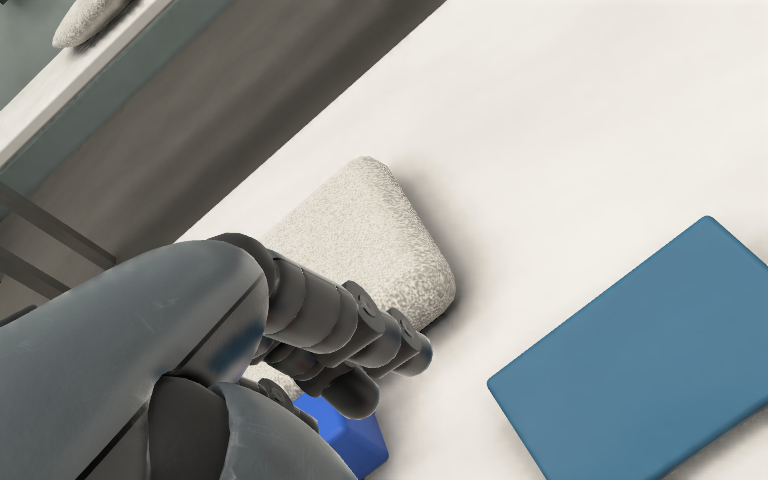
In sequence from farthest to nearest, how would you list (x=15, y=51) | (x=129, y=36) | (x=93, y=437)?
1. (x=15, y=51)
2. (x=129, y=36)
3. (x=93, y=437)

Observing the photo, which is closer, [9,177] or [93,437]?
[93,437]

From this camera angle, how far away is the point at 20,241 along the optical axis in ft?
15.001

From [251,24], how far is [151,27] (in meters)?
1.066

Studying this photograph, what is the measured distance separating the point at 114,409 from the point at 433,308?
37.3cm

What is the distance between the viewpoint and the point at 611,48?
1.715 feet

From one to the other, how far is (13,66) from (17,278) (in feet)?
9.146

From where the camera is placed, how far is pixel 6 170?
505.9cm

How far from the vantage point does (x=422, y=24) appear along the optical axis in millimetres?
752

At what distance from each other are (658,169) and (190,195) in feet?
9.754

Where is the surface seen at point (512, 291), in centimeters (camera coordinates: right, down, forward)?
(8.6, 3.4, 43.9)

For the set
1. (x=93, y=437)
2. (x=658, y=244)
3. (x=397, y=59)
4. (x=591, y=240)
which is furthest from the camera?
(x=397, y=59)

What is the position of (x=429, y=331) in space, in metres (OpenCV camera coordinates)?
(0.032, 0.065, 0.464)

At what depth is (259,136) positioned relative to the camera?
10.108 ft

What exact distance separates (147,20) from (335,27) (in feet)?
4.186

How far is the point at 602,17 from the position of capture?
1.816ft

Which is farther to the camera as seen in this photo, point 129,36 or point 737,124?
point 129,36

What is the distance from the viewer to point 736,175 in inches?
15.19

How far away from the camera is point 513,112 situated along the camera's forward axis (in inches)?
21.74

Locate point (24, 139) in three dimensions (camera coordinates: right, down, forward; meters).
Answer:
(-1.251, -0.350, 2.290)

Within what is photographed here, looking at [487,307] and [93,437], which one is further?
[487,307]

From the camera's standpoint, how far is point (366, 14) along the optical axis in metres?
3.149

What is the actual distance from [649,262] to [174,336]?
0.306 m
